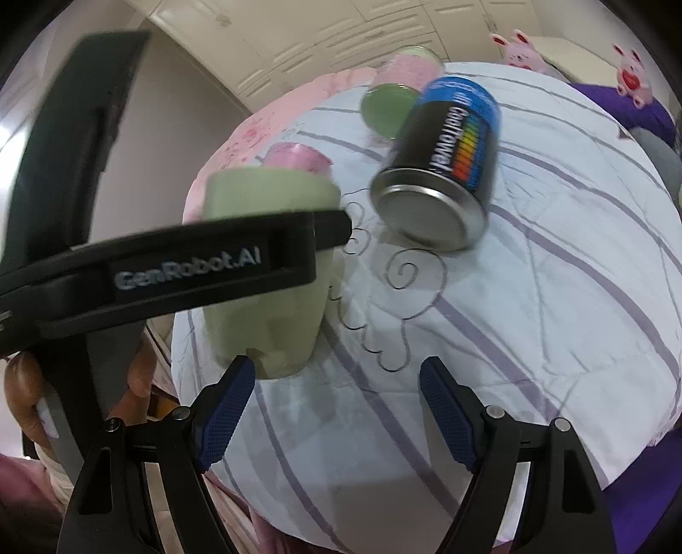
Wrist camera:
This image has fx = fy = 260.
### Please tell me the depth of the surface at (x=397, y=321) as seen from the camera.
14 cm

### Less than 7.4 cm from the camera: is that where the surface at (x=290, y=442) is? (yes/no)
no

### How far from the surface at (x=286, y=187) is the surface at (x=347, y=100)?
33 cm

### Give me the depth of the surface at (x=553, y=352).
9 cm

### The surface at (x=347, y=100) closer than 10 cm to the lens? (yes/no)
no

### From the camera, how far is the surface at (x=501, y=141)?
15 cm

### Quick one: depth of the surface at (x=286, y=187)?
11 cm

